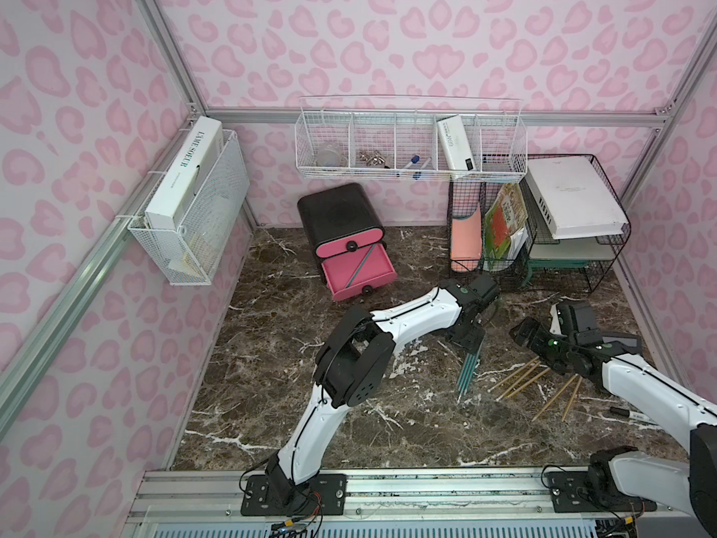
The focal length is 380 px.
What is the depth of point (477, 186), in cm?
115.1
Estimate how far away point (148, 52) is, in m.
0.80
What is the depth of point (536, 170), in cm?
102.7
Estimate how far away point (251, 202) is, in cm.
121.5
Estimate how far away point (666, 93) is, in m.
0.94
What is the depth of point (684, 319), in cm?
97.0
